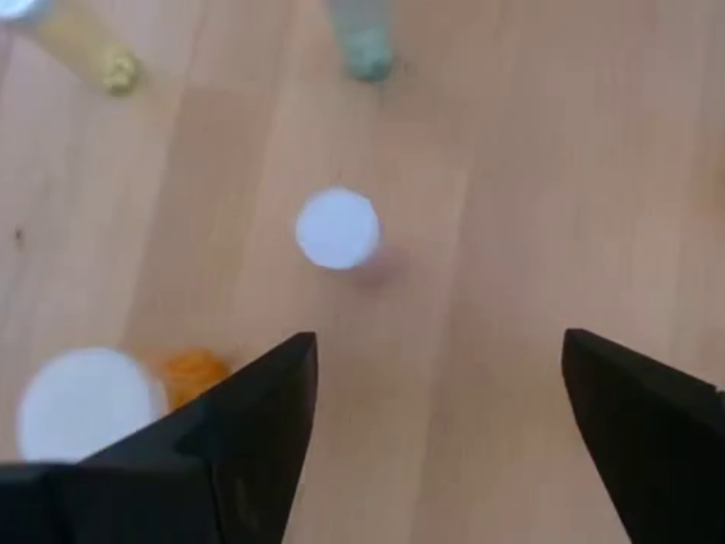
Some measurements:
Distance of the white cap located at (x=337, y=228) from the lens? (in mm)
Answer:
157 millimetres
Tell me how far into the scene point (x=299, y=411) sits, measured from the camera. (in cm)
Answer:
9.3 centimetres
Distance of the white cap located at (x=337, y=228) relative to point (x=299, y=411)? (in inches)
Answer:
3.0 inches
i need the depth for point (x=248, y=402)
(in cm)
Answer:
7.3 centimetres
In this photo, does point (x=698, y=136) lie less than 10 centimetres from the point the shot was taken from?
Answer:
no
